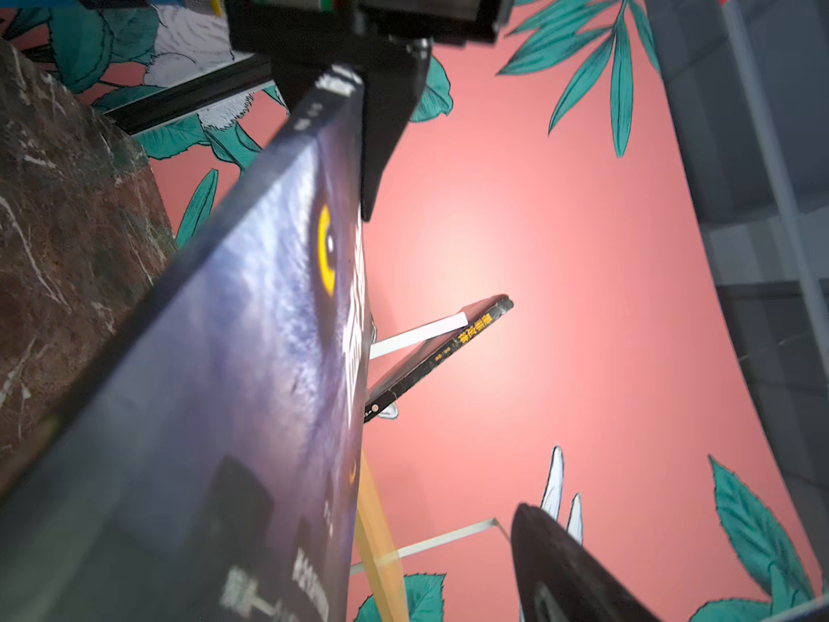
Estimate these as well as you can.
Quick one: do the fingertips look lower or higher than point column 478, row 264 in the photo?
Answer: The fingertips are lower in the photo.
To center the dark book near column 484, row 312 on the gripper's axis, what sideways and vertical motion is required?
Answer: To center the dark book near column 484, row 312 on the tool axis, the gripper moves 122 mm right and 59 mm down.
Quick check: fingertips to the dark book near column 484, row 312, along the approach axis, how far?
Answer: Roughly 249 mm ahead of the tips.
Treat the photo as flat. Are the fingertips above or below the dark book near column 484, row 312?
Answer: In the photo, the fingertips are below the dark book near column 484, row 312.
